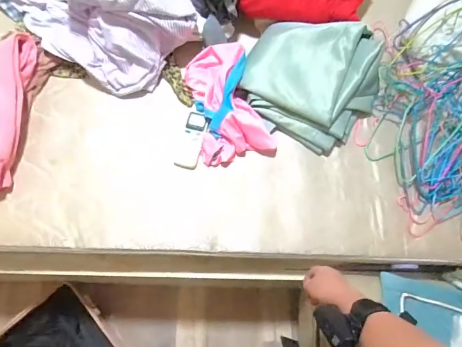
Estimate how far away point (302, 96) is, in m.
0.906
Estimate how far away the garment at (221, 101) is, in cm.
94.4
